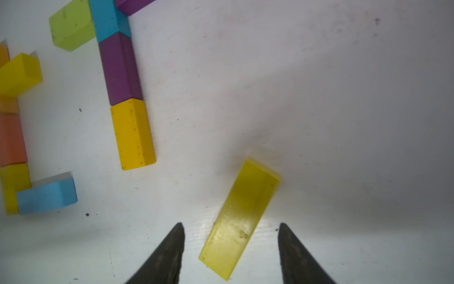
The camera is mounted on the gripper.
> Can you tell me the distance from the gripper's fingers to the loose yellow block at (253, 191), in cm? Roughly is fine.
3
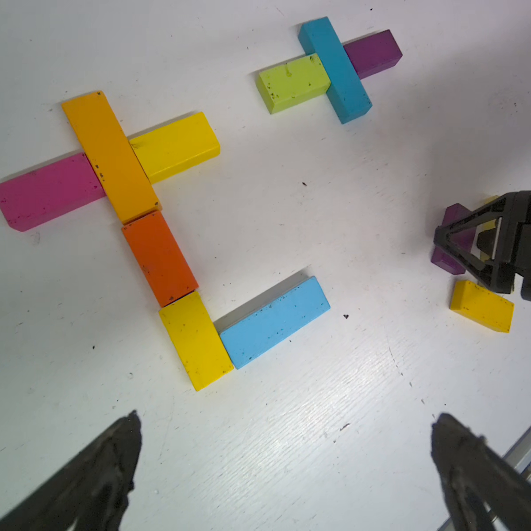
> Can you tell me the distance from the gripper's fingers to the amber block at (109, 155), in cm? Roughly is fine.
21
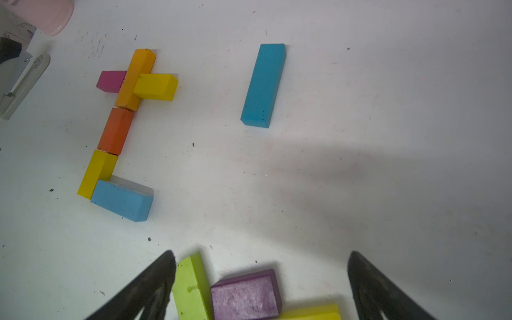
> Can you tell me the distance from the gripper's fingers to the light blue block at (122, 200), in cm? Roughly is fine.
20
